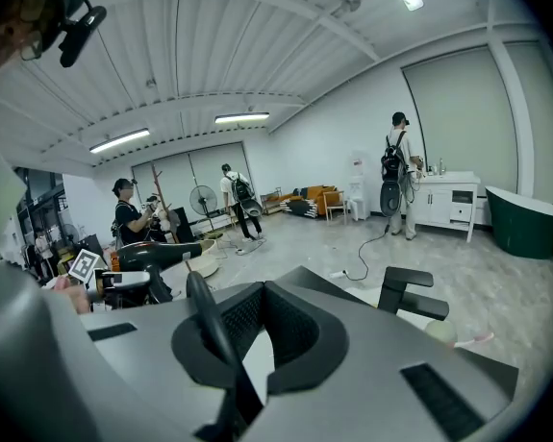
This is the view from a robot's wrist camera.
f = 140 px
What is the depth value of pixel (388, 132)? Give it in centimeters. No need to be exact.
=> About 189 centimeters
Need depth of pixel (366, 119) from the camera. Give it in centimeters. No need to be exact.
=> About 207 centimeters
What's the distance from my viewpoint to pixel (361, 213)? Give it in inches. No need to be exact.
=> About 104 inches
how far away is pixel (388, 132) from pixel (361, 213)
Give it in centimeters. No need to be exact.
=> About 155 centimeters
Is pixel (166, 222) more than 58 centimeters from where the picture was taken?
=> Yes
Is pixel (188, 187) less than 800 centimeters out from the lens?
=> Yes
